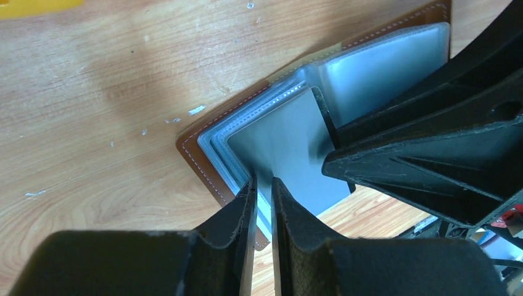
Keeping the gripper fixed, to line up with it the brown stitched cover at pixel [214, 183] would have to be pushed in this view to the right.
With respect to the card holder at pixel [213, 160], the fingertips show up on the right side of the frame.
